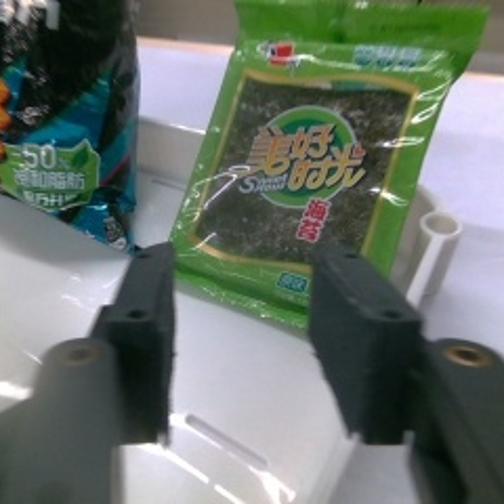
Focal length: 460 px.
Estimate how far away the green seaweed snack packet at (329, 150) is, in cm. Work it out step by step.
Real size ≈ 10.3 cm
Opposite edges: (212, 118), (417, 175)
Apparent size = sqrt((417 - 212)^2 + (175 - 118)^2) = 213 px
Distance from the camera = focal length * real size / apparent size = 460 * 10.3 / 213 = 22.2 cm
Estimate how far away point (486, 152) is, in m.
0.277
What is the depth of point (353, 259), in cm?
9.5
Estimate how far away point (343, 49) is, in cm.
22.0
